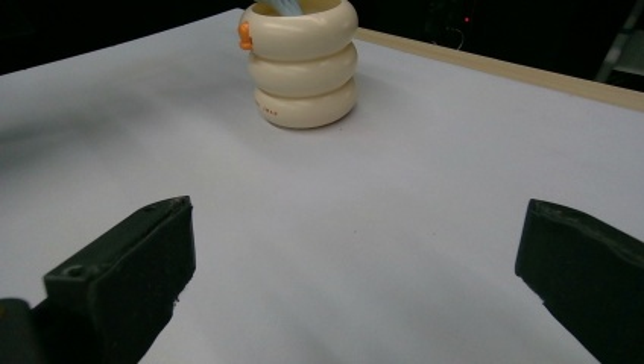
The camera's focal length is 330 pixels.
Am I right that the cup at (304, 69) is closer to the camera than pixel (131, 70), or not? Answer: Yes
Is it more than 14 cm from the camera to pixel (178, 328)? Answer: Yes
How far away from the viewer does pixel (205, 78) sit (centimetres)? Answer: Somewhere near 42 cm.
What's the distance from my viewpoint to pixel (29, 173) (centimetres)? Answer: 29 cm.
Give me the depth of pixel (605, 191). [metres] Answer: About 0.23 m.
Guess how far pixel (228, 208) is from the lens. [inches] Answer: 10 in.
